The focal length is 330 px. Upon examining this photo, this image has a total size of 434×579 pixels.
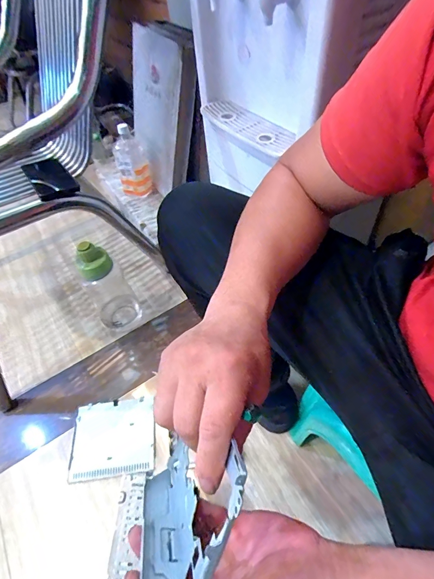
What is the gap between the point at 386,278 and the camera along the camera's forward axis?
1.257ft

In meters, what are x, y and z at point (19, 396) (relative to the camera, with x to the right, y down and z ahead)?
(-0.472, 0.256, 0.786)

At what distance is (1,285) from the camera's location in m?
1.01

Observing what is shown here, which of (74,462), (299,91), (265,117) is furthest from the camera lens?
(74,462)

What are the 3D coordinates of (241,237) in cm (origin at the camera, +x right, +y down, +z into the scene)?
(2.7, -5.7, 35.8)

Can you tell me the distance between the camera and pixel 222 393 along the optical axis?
21.2 cm

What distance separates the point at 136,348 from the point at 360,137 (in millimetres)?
714

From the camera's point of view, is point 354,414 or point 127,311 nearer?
point 354,414

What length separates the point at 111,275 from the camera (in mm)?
735

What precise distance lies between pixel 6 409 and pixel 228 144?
29.59 inches

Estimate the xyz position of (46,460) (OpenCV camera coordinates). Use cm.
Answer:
(-36.9, 37.1, 71.3)

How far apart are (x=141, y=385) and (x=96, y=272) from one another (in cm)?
29.0

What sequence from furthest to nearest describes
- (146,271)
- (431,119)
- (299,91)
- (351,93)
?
(146,271)
(299,91)
(351,93)
(431,119)

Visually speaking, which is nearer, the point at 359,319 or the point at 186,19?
the point at 359,319

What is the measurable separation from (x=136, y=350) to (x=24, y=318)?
350 mm

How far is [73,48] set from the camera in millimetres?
1055

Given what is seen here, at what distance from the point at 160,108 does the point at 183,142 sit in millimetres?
116

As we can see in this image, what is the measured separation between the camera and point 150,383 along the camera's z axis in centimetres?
79.4

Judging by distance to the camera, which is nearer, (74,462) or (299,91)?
(299,91)

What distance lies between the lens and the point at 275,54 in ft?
1.55

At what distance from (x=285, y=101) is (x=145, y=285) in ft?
2.10

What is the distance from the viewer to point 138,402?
0.76 meters

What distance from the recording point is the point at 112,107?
1804mm
